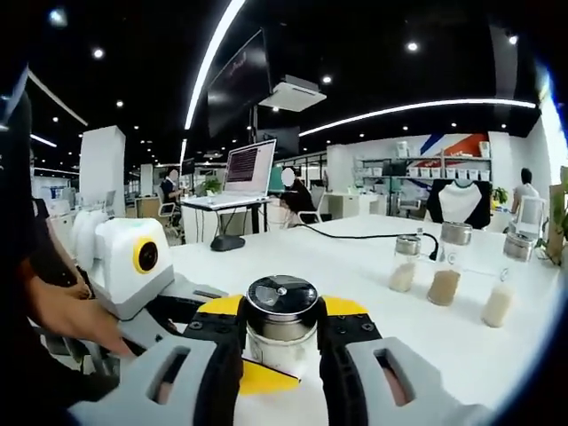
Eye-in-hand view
The camera sees the point at column 168, row 117 at a depth of 3.64 meters.
The camera is separated from the point at column 335, row 148 by 5.35 meters.
Checking the point at column 168, row 189 against the bottle at column 282, row 298, the farther from the camera turns out to be the point at column 168, row 189.
The direct distance between the bottle at column 282, row 298 and the point at column 335, row 148 works out to 5.85 meters.
The distance separating the point at column 390, row 316 and the point at column 365, row 171 is roughly 5.56 meters.
